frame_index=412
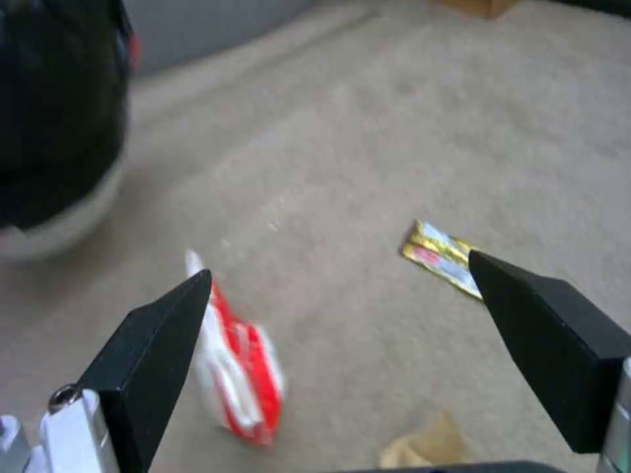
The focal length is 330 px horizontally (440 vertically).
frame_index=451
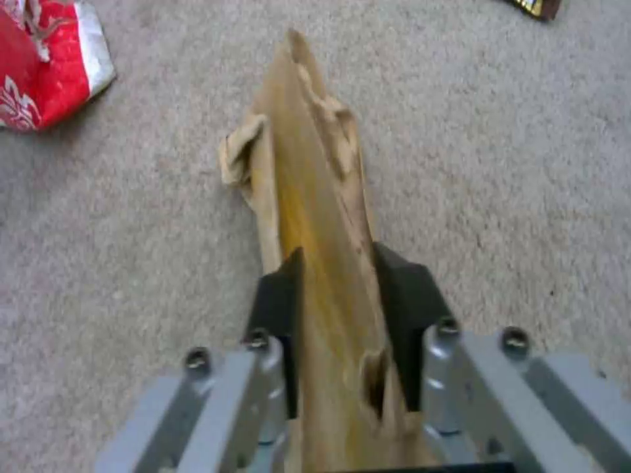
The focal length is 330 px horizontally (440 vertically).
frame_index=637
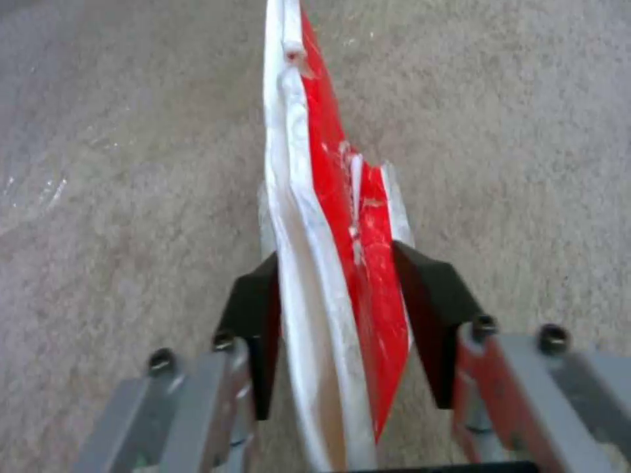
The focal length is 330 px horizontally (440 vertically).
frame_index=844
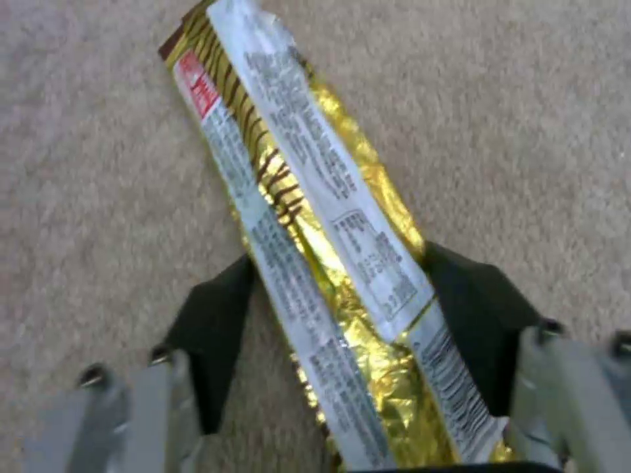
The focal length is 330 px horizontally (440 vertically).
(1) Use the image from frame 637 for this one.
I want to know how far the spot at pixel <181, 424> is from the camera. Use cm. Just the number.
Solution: 6.0
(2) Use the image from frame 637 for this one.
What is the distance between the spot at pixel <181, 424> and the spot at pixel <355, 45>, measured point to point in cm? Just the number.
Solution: 22.4
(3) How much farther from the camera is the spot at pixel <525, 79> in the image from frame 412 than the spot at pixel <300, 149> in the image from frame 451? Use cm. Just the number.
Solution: 62.6
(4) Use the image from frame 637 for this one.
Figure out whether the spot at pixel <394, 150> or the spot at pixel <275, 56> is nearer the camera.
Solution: spot at pixel <275, 56>
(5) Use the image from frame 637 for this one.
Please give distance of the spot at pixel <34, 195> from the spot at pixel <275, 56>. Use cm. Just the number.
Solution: 18.6
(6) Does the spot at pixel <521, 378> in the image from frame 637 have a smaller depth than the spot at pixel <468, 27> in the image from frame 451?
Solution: Yes.
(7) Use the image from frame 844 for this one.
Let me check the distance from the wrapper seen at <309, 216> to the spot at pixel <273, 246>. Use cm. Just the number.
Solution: 1.6
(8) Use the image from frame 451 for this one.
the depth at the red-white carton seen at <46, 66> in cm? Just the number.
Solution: 20.2
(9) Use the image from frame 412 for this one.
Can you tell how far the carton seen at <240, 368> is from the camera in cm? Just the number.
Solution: 27.9
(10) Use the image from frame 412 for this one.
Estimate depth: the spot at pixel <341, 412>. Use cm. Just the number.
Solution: 31.7
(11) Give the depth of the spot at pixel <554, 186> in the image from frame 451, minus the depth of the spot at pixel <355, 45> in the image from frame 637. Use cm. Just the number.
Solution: -4.5
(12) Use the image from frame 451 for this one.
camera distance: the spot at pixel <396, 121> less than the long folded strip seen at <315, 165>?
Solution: No.
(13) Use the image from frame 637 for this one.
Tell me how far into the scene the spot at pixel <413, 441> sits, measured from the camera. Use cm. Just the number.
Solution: 14.1
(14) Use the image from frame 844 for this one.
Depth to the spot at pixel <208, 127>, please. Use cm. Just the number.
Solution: 14.2
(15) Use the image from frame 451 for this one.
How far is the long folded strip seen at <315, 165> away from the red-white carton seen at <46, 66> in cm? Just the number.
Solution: 19.2
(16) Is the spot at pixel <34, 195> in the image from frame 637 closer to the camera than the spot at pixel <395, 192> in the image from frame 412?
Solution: Yes.
